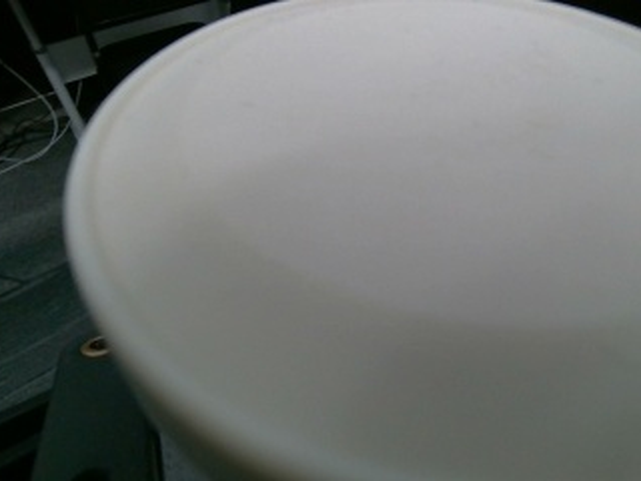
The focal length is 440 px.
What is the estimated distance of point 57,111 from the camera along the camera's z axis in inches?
91.38

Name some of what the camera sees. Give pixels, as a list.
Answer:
- dark shelf [95,421]

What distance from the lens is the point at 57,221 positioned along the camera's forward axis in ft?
6.08

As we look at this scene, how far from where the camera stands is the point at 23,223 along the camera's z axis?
1845mm

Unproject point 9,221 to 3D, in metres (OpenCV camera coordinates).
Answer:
(-1.329, -0.081, 1.861)

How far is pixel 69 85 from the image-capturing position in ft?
6.96

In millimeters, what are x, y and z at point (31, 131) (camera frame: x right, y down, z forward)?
(-1536, -580, 2312)

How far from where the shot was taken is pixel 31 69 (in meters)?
2.19

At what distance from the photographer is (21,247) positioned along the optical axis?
1745 mm

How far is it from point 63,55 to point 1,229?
2.729 ft

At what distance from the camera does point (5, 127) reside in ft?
7.57

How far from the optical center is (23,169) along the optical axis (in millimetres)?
2115
